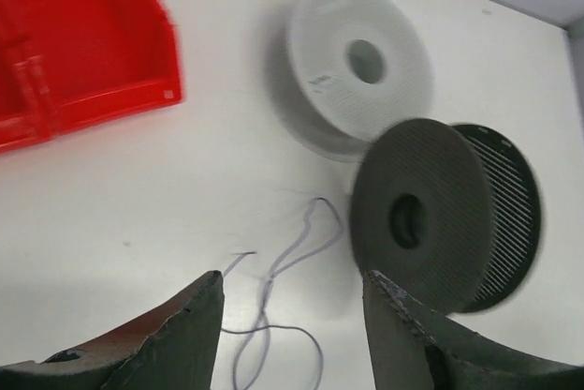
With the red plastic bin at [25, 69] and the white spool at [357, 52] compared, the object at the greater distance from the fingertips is the white spool.
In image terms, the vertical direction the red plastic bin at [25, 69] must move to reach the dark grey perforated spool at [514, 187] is down.
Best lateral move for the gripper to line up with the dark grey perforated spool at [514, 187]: right.
